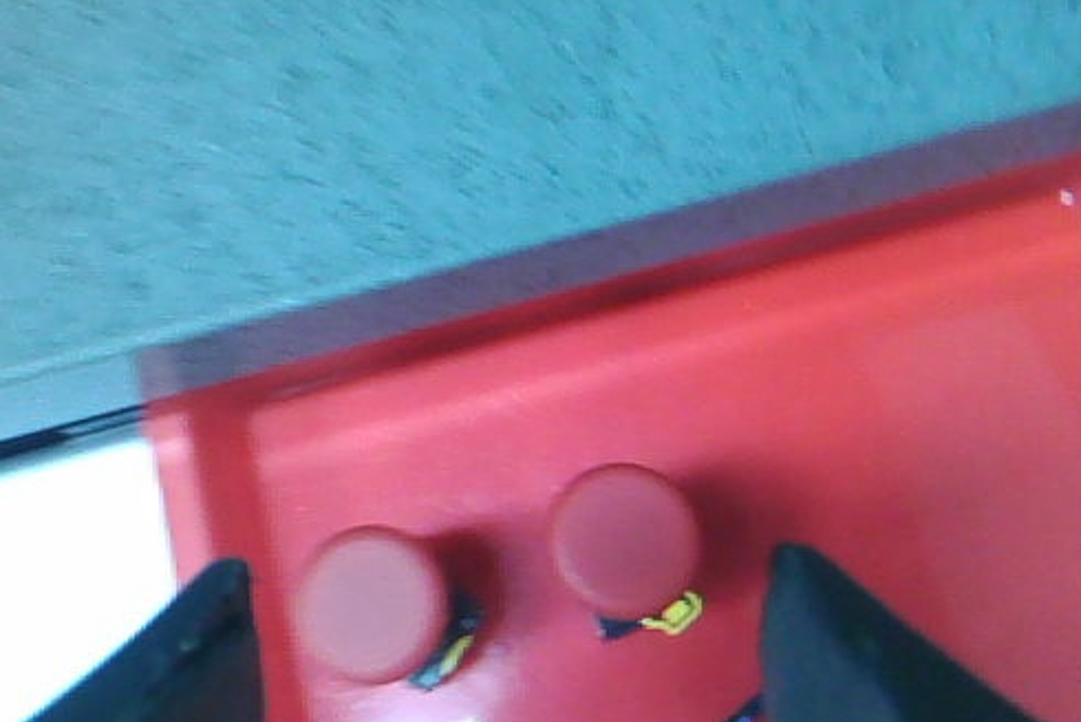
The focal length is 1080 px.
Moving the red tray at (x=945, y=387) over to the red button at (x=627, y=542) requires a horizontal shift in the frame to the left.
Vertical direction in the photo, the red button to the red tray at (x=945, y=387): up.
